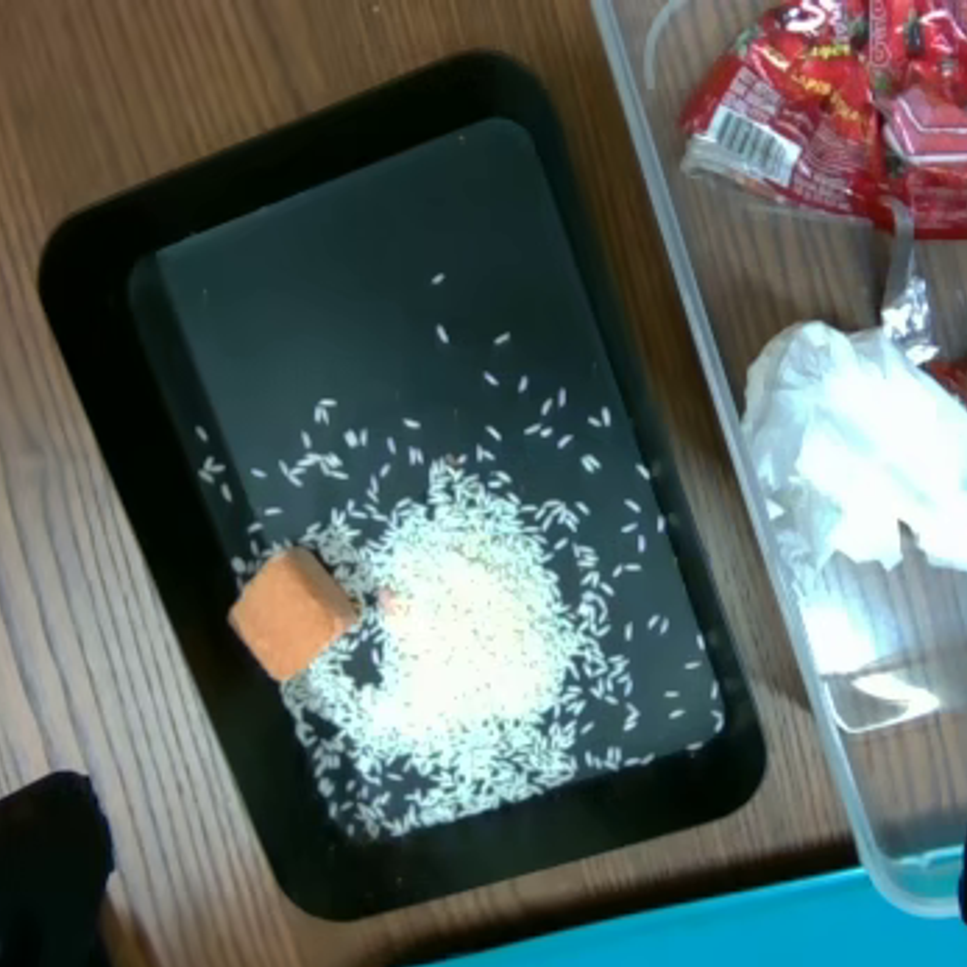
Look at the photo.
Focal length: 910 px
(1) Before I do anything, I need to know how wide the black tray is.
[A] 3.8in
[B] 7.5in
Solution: B
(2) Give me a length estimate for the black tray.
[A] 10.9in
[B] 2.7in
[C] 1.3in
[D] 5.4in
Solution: A
